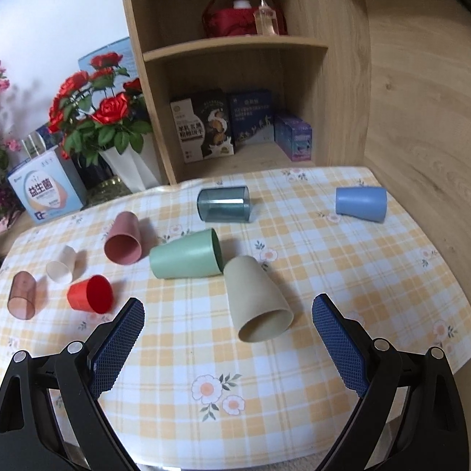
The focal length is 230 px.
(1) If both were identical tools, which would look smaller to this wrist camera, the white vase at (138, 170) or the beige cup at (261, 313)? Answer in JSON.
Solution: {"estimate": "the white vase"}
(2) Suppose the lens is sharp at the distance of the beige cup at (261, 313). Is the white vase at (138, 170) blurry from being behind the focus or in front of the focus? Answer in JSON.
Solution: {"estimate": "behind the focus"}
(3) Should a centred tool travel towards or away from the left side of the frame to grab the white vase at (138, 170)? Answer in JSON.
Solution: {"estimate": "towards"}
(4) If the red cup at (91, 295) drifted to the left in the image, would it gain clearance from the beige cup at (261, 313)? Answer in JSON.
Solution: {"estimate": "yes"}
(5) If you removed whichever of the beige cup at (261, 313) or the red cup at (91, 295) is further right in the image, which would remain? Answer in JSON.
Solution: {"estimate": "the red cup"}
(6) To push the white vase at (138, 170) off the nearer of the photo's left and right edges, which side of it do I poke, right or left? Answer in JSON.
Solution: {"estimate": "right"}
